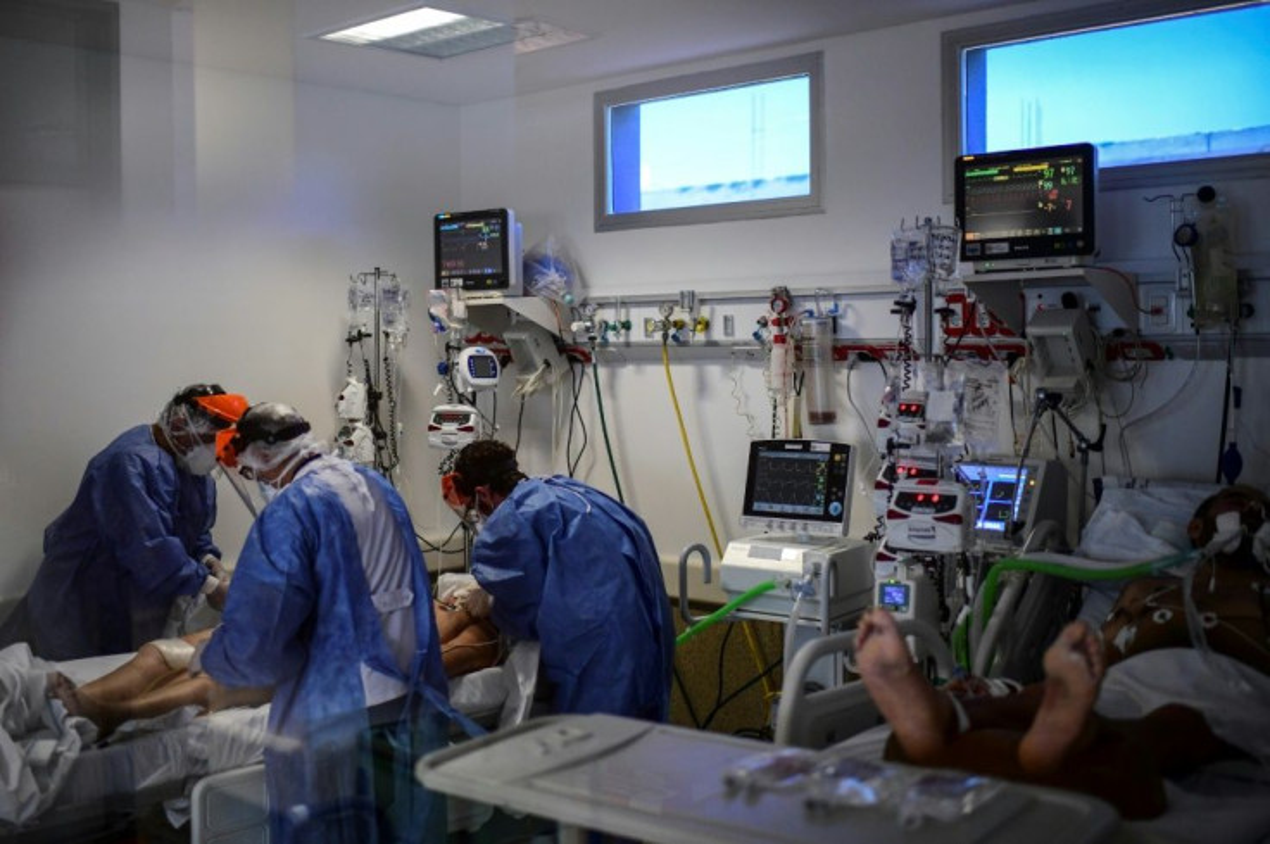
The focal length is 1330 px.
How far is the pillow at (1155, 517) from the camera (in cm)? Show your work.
Opposite edges: (1076, 551), (1218, 489)
True size ≈ 36.2 cm
Size in the image = √((1218 - 1076)² + (551 - 489)²) = 155 px
Depth = focal length × true size / size in the image = 1330 × 36.2 / 155 = 310.6 cm
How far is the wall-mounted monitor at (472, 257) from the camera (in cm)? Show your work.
Opposite edges: (433, 251), (522, 251)
True size ≈ 28.6 cm
Size in the image = 522 - 433 = 89 px
Depth = focal length × true size / size in the image = 1330 × 28.6 / 89 = 427.4 cm
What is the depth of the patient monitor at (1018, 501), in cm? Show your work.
Opposite edges: (956, 477), (1069, 477)
True size ≈ 28.1 cm
Size in the image = 1069 - 956 = 113 px
Depth = focal length × true size / size in the image = 1330 × 28.1 / 113 = 330.7 cm
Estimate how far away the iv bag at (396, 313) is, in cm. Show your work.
Opposite edges: (393, 273), (394, 345)
True size ≈ 18.9 cm
Size in the image = √((394 - 393)² + (345 - 273)²) = 72 px
Depth = focal length × true size / size in the image = 1330 × 18.9 / 72 = 349.1 cm
